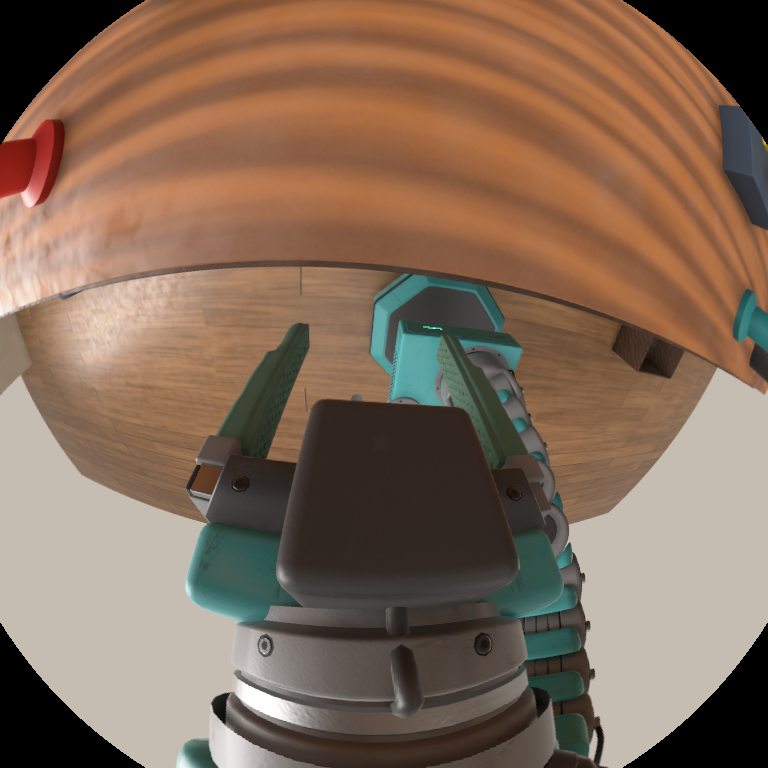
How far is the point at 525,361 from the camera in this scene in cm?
112.4

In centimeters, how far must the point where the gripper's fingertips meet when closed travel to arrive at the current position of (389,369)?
79.7

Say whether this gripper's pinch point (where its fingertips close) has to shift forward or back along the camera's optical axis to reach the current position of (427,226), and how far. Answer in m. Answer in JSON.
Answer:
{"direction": "back", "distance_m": 0.049}

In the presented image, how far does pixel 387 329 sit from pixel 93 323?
1.651 m

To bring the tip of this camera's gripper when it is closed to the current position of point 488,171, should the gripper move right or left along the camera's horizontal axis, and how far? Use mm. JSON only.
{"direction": "right", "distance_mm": 57}

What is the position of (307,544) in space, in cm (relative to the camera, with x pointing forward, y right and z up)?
(2.7, -0.9, -1.9)

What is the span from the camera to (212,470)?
65 mm

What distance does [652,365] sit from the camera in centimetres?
102.2

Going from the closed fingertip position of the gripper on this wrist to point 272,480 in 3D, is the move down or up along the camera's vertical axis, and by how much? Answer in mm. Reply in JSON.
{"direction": "down", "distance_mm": 50}

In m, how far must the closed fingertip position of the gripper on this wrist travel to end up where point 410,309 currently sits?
0.688

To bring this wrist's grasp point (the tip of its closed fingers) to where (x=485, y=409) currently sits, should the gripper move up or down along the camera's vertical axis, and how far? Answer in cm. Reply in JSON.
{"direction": "down", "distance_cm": 3.7}

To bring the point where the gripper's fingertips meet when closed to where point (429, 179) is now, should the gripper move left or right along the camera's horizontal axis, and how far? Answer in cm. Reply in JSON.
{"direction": "right", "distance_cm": 2.7}

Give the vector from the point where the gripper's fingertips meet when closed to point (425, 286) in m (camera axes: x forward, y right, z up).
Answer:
(0.610, 0.130, 0.266)

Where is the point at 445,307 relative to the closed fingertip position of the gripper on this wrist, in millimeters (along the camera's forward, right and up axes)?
(649, 198, 212)

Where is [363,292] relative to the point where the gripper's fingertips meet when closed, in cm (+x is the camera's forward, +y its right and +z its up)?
(77.2, -6.8, 30.1)

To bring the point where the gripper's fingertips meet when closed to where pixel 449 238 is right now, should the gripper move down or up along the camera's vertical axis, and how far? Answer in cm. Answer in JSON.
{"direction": "up", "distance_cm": 4.6}

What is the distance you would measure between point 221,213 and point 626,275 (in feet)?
0.830

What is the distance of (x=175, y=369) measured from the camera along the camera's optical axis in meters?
1.080

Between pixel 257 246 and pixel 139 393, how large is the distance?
1.733 metres

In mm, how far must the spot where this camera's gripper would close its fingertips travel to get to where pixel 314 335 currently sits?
916
